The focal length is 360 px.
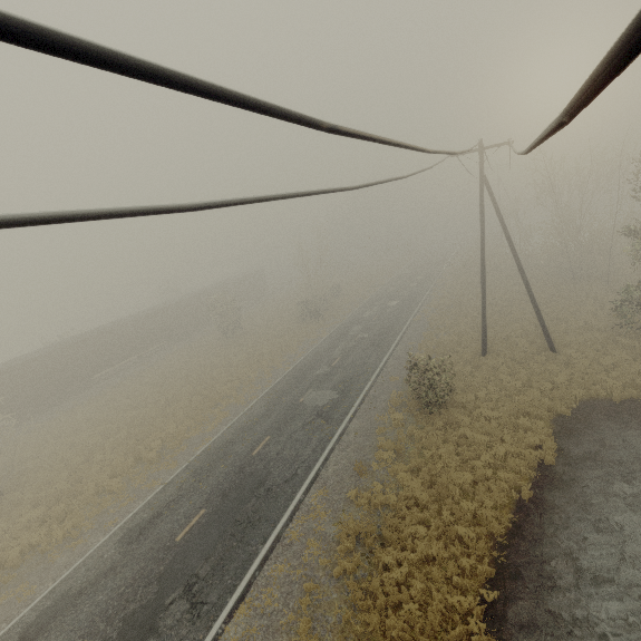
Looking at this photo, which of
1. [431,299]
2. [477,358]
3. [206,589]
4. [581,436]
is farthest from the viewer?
[431,299]

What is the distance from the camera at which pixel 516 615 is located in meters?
8.98

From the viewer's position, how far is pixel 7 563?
44.2 ft

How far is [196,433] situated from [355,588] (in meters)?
14.3

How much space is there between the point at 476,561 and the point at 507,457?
4.92 metres

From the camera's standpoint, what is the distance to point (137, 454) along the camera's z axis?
1998 cm

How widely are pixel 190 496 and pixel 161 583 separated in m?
4.10

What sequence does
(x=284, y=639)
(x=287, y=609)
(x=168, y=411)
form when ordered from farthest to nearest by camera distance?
(x=168, y=411)
(x=287, y=609)
(x=284, y=639)

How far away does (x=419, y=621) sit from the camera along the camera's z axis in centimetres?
903

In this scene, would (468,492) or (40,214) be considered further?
(468,492)

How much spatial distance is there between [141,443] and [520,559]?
807 inches

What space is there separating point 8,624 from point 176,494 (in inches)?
251

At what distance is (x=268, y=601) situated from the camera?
10240mm

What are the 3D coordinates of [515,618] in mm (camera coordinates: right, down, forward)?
(4946, 7580, 8936)

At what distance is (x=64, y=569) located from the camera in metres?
13.3

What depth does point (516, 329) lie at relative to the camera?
82.1 feet

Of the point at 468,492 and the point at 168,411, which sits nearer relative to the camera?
the point at 468,492

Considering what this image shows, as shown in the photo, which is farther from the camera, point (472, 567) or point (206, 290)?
point (206, 290)

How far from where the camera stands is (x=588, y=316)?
78.5ft

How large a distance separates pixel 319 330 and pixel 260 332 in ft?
27.3

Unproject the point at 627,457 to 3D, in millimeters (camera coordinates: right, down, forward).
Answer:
(11107, 5001, 13095)
